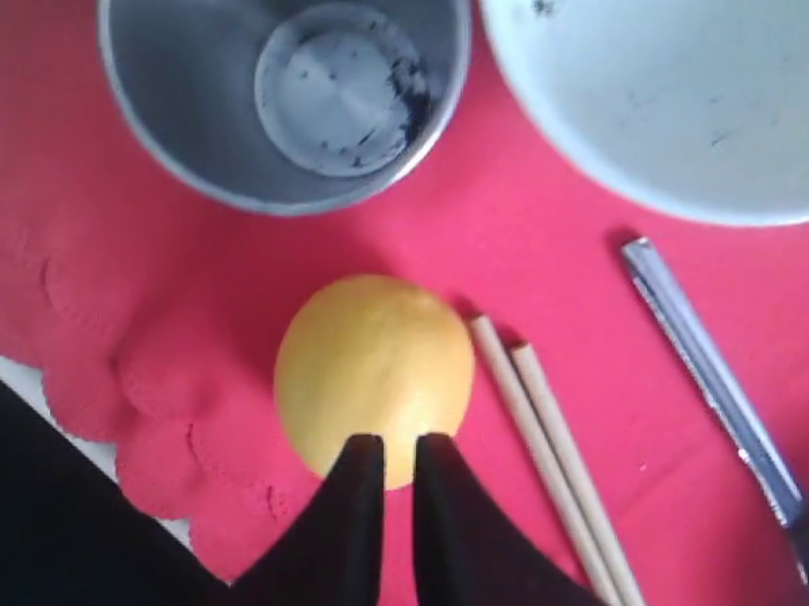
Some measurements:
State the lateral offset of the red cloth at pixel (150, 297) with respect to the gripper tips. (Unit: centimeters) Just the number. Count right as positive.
-8.3
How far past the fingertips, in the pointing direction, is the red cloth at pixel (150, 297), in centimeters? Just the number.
11.1
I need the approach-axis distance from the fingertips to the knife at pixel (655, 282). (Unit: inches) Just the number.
4.0
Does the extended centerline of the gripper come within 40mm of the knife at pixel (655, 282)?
no
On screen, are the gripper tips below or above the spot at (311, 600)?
above
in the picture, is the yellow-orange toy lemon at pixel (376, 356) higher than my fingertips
yes
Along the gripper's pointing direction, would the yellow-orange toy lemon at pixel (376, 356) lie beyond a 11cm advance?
no
